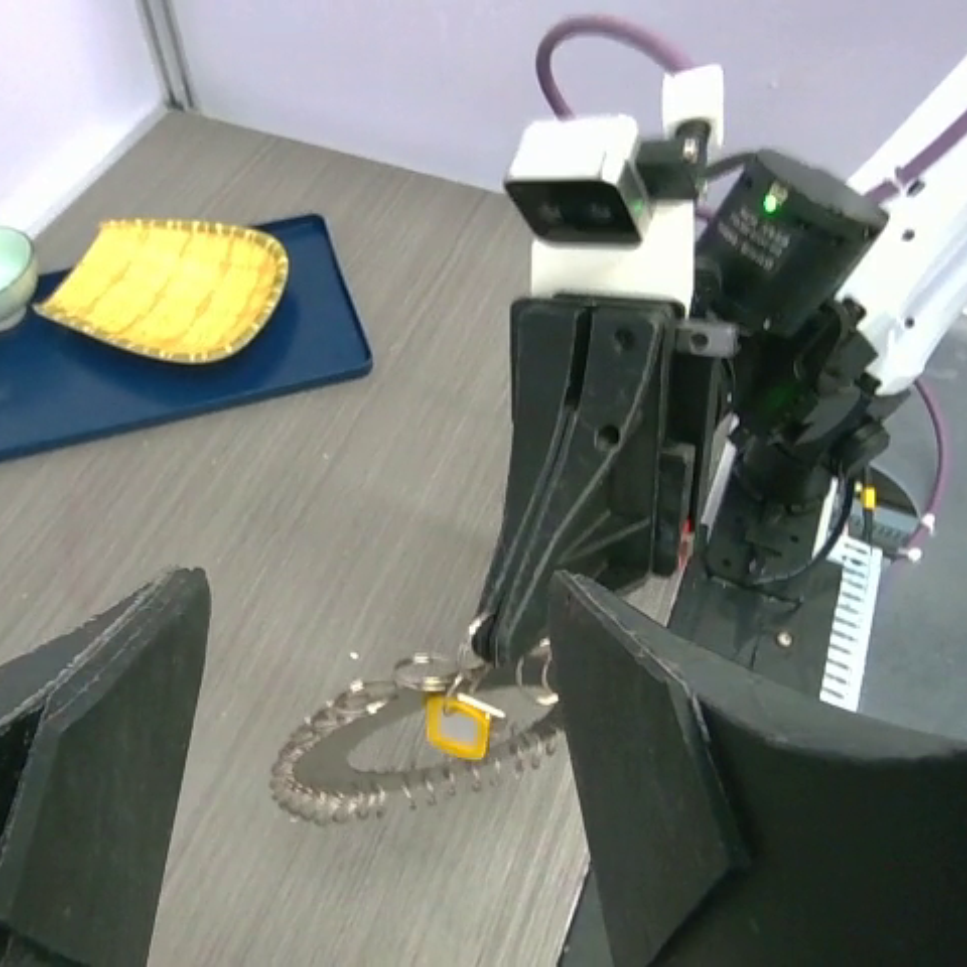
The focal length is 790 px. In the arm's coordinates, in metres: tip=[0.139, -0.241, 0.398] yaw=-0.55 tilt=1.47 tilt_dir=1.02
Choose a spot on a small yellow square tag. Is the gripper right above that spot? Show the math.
Small yellow square tag: at (454, 726)
Spot straight below the gripper: (417, 879)
Offset right in the picture ≈ 0.018 m
Offset up in the picture ≈ 0.013 m
Picture right, in the arm's axes = (cos(yaw), sin(yaw)) = (cos(-0.55), sin(-0.55)) = (0.853, -0.523)
Picture up, in the arm's axes = (-sin(yaw), cos(yaw)) = (0.523, 0.853)
Move = offset right × picture right + offset up × picture up = 0.018 × (0.853, -0.523) + 0.013 × (0.523, 0.853) = (0.022, 0.002) m
Goal = tip + move = (0.139, -0.241) + (0.022, 0.002) = (0.161, -0.239) m
Length of the move = √(0.022² + 0.002²) = 0.022 m
Lined up (within 0.02 m)? 0.022 ≥ 0.02, so no
